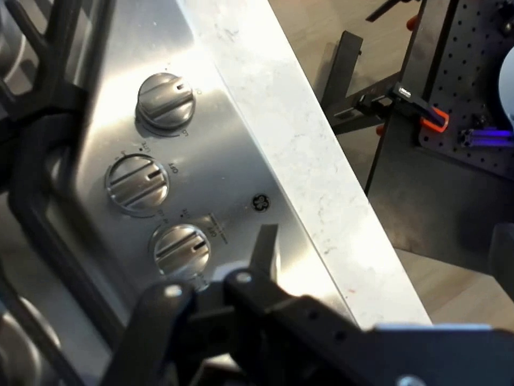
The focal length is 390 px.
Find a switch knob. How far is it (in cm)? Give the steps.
Position in the image: (136, 176)
Opposite edges: (115, 163), (160, 203)
Size in the image = √((160 - 115)² + (203 - 163)²) = 60 px
Physical size ≈ 4.3 cm
Depth = focal length · physical size / size in the image = 390 · 4.3 / 60 = 27.9 cm
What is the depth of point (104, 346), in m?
0.354
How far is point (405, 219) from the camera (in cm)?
57.5
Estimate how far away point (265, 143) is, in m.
0.353
